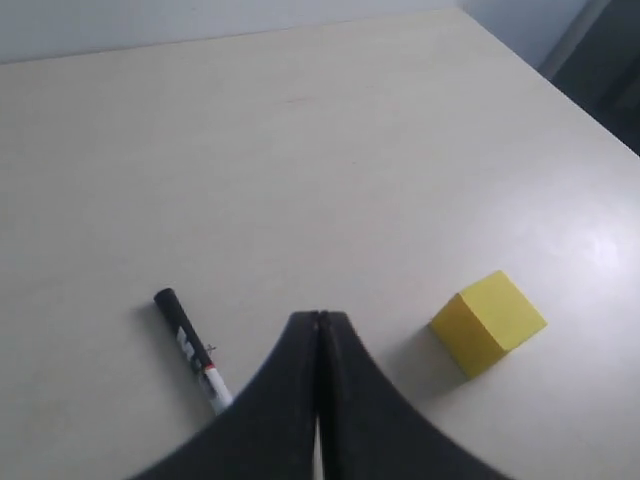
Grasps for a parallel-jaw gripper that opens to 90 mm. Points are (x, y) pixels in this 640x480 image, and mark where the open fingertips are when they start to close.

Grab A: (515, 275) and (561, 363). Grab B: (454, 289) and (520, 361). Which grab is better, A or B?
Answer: B

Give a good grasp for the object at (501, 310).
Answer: [[452, 288], [516, 367]]

